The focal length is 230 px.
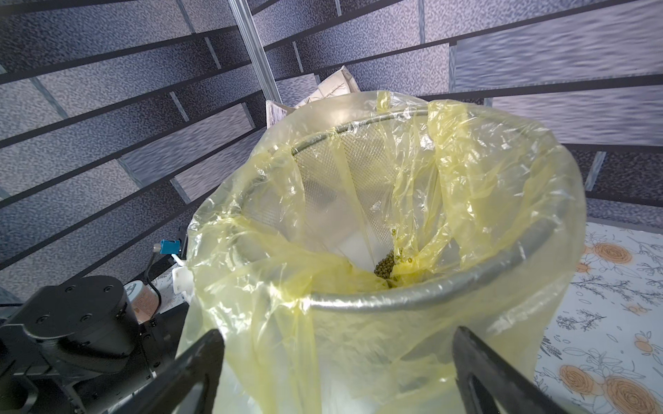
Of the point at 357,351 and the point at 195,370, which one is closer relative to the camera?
the point at 195,370

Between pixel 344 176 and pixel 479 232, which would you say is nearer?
pixel 479 232

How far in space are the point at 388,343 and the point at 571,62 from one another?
0.502 m

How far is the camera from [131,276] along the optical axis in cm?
61.6

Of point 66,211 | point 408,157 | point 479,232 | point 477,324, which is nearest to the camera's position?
point 477,324

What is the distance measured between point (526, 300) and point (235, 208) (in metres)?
0.187

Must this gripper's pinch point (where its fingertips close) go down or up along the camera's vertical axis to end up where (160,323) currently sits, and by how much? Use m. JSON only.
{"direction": "down", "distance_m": 0.058}

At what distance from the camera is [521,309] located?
10.4 centimetres

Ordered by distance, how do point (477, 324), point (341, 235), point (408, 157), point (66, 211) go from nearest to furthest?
point (477, 324) → point (408, 157) → point (341, 235) → point (66, 211)

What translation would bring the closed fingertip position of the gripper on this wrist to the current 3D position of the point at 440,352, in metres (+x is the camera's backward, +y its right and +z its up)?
(-0.011, 0.048, -0.011)

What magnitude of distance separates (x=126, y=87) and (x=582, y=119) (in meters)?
0.911

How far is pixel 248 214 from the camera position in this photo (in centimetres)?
19.3

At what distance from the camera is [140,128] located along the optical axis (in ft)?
1.859

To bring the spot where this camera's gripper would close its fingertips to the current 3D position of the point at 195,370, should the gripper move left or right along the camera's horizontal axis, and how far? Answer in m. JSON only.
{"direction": "left", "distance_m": 0.047}

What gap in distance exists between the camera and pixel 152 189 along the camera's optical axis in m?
0.612

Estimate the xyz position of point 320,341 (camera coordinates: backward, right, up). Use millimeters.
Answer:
(-108, -7, -58)

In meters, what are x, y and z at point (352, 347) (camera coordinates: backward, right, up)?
(-0.108, 0.008, -0.061)

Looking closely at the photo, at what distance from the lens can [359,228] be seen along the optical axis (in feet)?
1.087

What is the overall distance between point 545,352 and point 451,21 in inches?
19.75

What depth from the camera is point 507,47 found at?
0.392 meters

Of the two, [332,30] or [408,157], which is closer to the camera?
[408,157]

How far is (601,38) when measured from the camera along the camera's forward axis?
0.327 metres

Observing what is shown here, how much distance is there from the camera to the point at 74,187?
50.6 centimetres

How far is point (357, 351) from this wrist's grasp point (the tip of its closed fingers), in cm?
2.0

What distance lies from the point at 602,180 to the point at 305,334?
581 millimetres

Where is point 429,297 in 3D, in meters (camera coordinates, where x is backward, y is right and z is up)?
(-0.097, 0.040, -0.035)

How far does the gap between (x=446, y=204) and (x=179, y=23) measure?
2.438 feet
